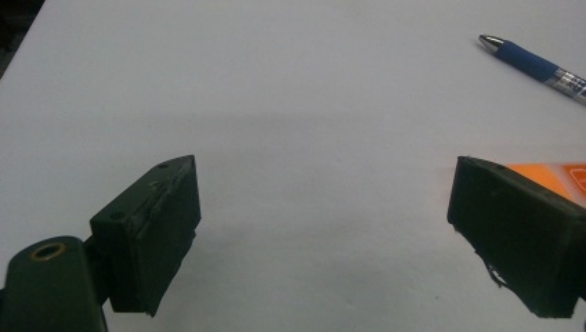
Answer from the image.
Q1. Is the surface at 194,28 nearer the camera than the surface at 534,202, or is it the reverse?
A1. surface at 534,202

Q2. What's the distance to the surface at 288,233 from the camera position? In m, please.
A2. 0.120

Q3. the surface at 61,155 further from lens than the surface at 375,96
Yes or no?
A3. No

